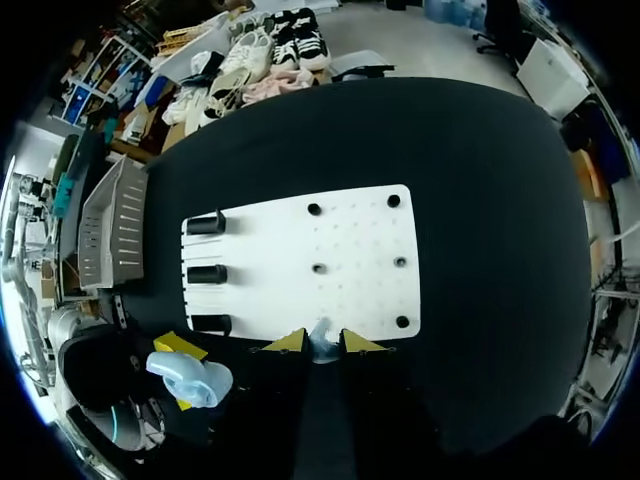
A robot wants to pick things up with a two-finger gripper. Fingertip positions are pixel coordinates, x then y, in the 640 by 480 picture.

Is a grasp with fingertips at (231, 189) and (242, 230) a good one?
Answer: No

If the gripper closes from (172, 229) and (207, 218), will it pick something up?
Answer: No

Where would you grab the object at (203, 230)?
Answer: [[212, 210], [212, 243]]

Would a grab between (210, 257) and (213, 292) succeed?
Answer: Yes

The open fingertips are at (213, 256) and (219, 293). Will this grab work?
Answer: Yes

